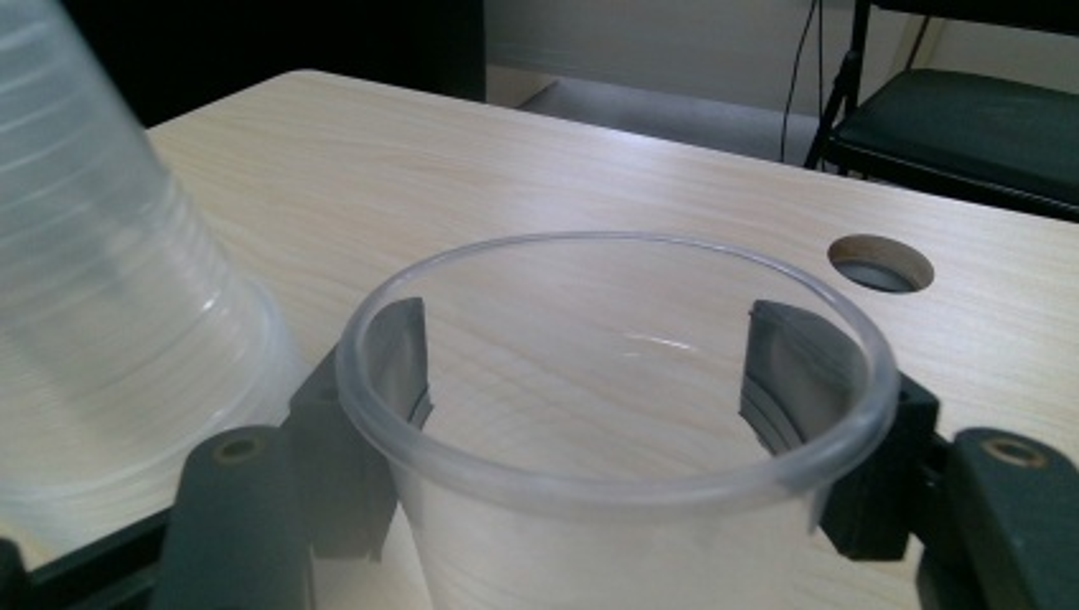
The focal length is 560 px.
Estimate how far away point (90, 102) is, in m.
0.094
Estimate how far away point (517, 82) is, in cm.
165.4
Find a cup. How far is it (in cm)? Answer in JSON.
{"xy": [573, 324], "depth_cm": 15.6}
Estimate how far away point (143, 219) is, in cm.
10.3
